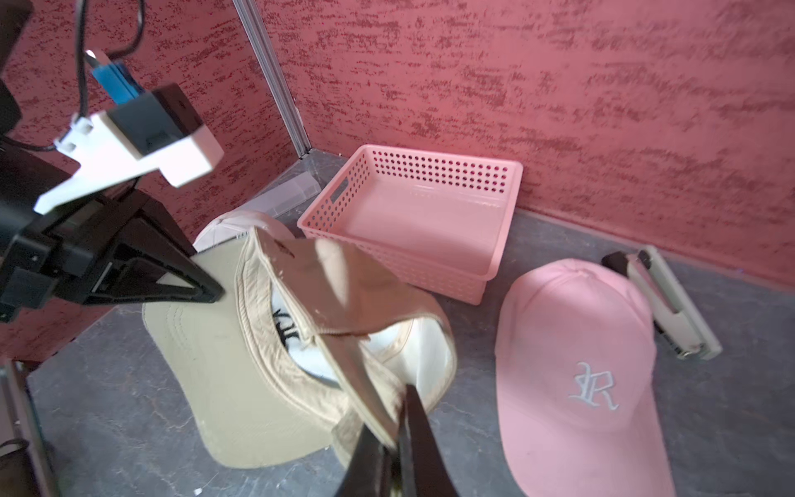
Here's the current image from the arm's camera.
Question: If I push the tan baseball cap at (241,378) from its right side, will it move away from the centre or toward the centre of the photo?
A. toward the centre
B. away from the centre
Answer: B. away from the centre

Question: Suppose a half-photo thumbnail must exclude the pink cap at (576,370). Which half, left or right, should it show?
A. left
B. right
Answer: A. left

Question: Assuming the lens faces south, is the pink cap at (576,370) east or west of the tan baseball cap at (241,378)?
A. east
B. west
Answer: B. west

